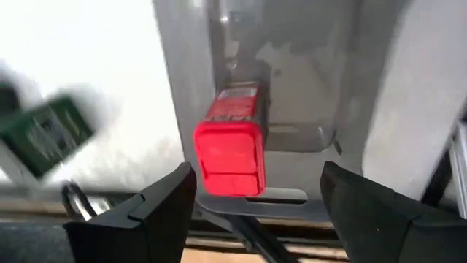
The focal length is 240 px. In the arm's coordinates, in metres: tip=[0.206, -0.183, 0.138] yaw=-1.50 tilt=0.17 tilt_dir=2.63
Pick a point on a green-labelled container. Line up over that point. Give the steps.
Green-labelled container: pixel (44, 135)
Going straight down, the gripper lands at: (258, 112)
Gap right in the image: about -0.213 m
Gap up in the image: about -0.042 m
Image right, in the arm's axes = (cos(yaw), sin(yaw)) = (cos(-1.50), sin(-1.50)) = (0.071, -0.997)
Image up, in the arm's axes = (-sin(yaw), cos(yaw)) = (0.997, 0.071)
Move = gap right * image right + gap up * image up = -0.213 * (0.071, -0.997) + (-0.042) * (0.997, 0.071) = (-0.057, 0.209) m
Target = tip + move = (0.206, -0.183) + (-0.057, 0.209) = (0.149, 0.026) m
Distance to move = sqrt((-0.057)^2 + 0.209^2) = 0.217 m
Lined up before the move (within 0.02 m)? 0.217 >= 0.02, so no
